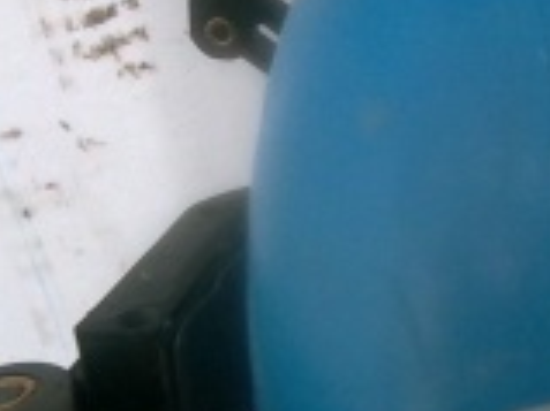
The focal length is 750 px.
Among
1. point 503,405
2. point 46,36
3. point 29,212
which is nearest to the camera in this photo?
point 503,405

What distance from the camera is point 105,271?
12.75 inches

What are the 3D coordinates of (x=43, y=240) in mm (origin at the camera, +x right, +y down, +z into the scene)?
(-90, 14, 328)

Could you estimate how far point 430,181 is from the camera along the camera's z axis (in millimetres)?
67

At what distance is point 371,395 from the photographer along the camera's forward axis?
0.220ft

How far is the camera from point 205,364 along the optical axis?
3.27 inches

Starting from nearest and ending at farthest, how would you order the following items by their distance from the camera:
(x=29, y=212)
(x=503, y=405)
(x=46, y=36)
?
1. (x=503, y=405)
2. (x=46, y=36)
3. (x=29, y=212)

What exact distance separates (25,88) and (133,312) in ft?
0.812

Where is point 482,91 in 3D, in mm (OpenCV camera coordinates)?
(19, -11, 67)

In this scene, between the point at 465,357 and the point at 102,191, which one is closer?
the point at 465,357

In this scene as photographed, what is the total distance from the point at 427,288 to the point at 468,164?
12mm

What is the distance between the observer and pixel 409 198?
0.068 metres

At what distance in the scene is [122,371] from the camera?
7.8 centimetres

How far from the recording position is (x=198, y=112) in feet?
0.957

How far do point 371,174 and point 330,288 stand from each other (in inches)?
0.45

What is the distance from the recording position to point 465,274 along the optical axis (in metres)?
0.065

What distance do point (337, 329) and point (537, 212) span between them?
2.1 cm

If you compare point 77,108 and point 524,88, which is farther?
point 77,108

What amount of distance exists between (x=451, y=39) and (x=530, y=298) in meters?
0.025

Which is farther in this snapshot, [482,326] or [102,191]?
[102,191]

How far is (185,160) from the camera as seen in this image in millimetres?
299

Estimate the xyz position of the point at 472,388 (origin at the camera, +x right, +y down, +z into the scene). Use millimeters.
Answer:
(17, 16, 63)
